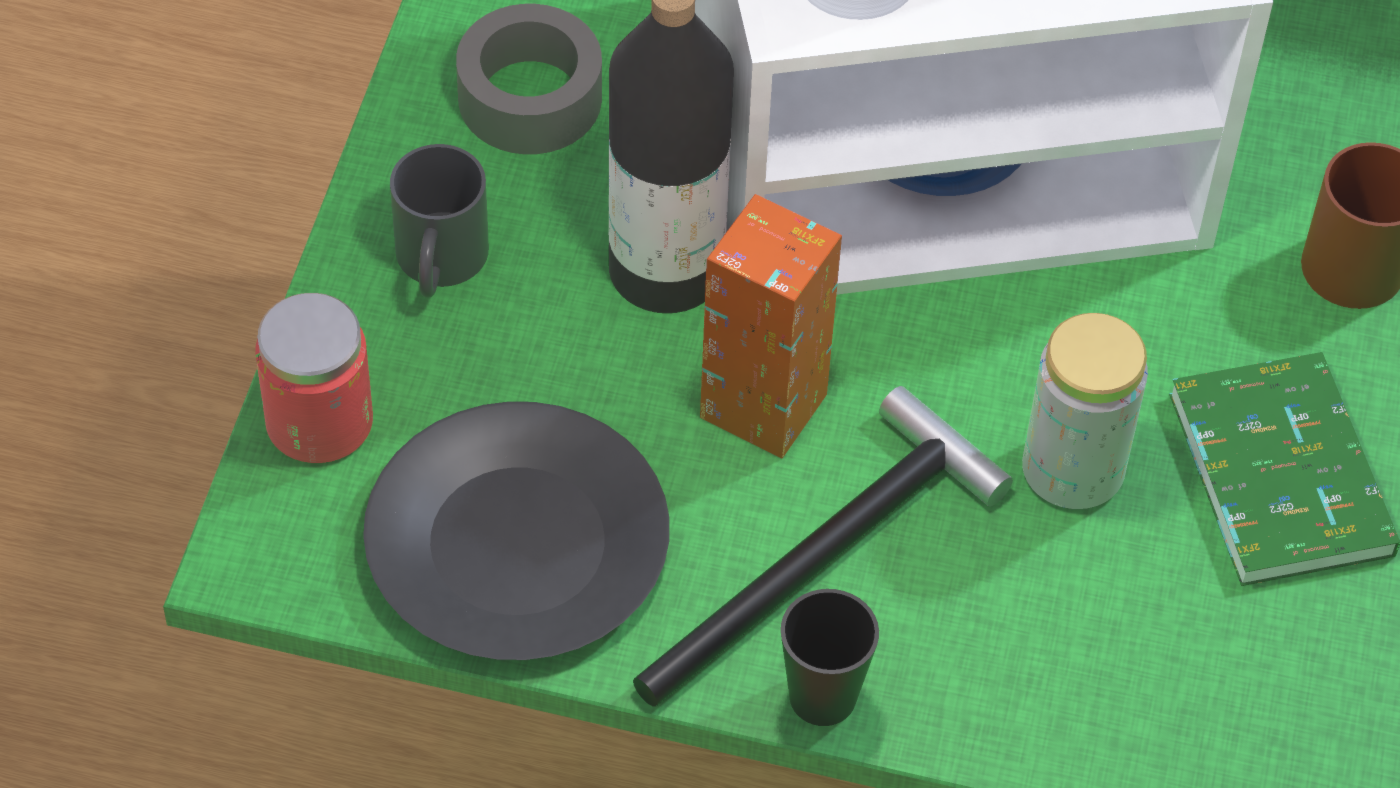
How far back from the lens is the point at [888, 517]? Tell me briefly.
I'd estimate 2.47 metres.
How much is the distance from the box @ [768, 325] to the point at [162, 159]? Tell me briefly.
Roughly 1.46 metres in a straight line.
Does the box @ [768, 325] fall at a range of less than 4.2 metres from the camera?
yes
Estimate how far the hammer @ [833, 538] lies from the cup @ [827, 653] in the physical scene. Tell me briefly.
My estimate is 0.09 metres.
From where this photo was taken, how far away is the cup @ [827, 653]? Tell me briefly.
Looks like 2.38 metres.
distance from camera to the hammer @ [833, 538]? Tell me briefly.
The depth is 2.43 metres.
Distance from camera: which is greater, the point at [162, 159] or the point at [791, 390]? Tell me briefly.
The farther one is the point at [162, 159].
Estimate the distance between the camera and the point at [810, 389]. Tell me briefly.
Looks like 2.48 metres.
